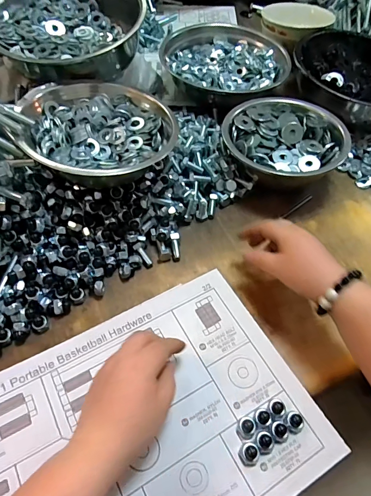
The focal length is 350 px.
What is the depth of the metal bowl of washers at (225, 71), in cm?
62.0
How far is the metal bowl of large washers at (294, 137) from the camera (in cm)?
51.5
